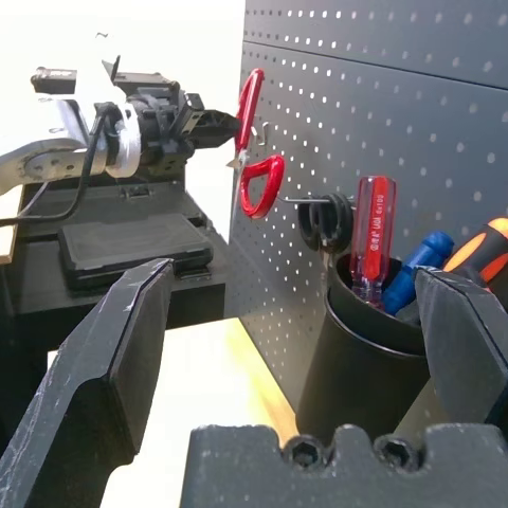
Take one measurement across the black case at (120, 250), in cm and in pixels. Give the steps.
Physical size ≈ 34.3 cm
Opposite edges: (61, 259), (208, 239)
Apparent size = √((208 − 61)² + (259 − 239)²) = 148 px
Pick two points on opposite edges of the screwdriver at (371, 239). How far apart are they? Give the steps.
Physical size ≈ 2.3 cm
Opposite edges: (353, 238), (391, 242)
Apparent size = √((391 − 353)² + (242 − 238)²) = 38 px
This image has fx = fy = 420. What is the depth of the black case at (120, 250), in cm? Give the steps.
Depth = focal length × physical size / apparent size = 420 × 34.3 / 148 = 97.3 cm
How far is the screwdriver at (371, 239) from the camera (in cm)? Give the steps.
Depth = focal length × physical size / apparent size = 420 × 2.3 / 38 = 25.4 cm
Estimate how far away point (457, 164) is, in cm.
27.5
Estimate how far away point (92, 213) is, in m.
1.27
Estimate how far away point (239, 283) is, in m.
0.69
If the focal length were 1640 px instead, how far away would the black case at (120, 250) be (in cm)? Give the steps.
Depth = focal length × physical size / apparent size = 1640 × 34.3 / 148 = 380.1 cm
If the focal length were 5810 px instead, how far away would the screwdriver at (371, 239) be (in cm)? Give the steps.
Depth = focal length × physical size / apparent size = 5810 × 2.3 / 38 = 351.7 cm
